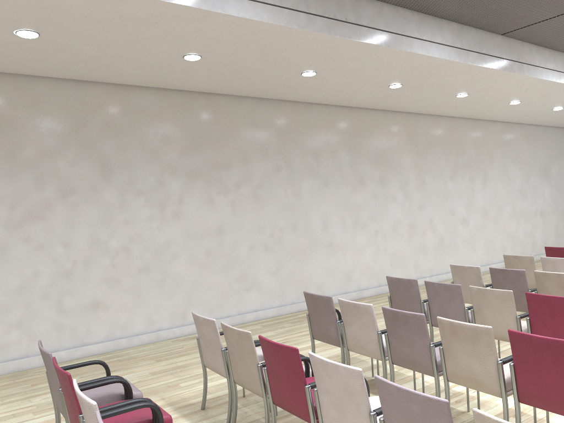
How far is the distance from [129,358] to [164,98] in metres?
3.52

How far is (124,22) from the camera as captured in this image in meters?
4.41

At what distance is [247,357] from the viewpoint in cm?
360

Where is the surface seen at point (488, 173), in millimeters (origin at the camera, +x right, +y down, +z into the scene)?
(4829, -894, 11435)

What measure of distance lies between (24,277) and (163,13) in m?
3.61

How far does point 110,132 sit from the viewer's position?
21.1 ft

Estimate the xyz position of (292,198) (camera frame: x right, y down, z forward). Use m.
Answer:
(0.18, -0.23, 8.14)

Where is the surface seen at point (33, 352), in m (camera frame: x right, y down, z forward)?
(-2.98, 1.69, 5.87)

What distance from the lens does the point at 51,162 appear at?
602 centimetres

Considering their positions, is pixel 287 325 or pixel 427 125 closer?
pixel 287 325

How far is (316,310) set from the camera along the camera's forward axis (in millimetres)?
4862

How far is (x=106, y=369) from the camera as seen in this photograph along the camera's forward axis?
386 cm

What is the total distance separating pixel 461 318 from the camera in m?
4.98

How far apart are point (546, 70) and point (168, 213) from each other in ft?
20.2

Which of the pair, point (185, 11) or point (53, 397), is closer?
point (53, 397)

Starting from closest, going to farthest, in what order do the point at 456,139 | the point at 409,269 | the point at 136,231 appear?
the point at 136,231 → the point at 409,269 → the point at 456,139

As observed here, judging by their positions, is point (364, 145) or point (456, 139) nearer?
point (364, 145)

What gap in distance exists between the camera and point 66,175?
6.12 metres

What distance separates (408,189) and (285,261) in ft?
10.9

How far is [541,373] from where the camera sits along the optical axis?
10.1ft

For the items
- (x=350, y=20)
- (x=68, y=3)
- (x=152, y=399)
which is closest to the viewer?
(x=68, y=3)

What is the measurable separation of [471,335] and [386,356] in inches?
41.7

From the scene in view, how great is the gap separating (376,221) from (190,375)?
5.12 meters
